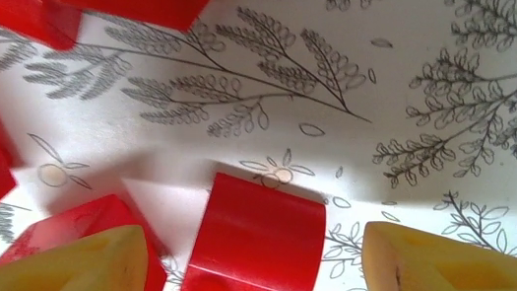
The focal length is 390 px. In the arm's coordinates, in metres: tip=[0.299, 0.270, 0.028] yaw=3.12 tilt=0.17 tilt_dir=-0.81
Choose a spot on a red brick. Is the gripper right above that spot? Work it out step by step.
Red brick: pixel (261, 247)
Spot straight below the gripper: (254, 240)
Error right in the picture ≈ 0.002 m
Error up in the picture ≈ -0.002 m
Picture right, in the arm's axes = (cos(yaw), sin(yaw)) = (cos(3.12), sin(3.12)) = (-1.000, 0.022)
Picture up, in the arm's axes = (-sin(yaw), cos(yaw)) = (-0.022, -1.000)
Move = error right * picture right + error up * picture up = 0.002 * (-1.000, 0.022) + (-0.002) * (-0.022, -1.000) = (-0.002, 0.002) m
Goal = tip + move = (0.299, 0.270) + (-0.002, 0.002) = (0.297, 0.272) m
Distance to move = sqrt((-0.002)^2 + 0.002^2) = 0.003 m
Lined up (within 0.02 m)? 0.003 < 0.02, so yes
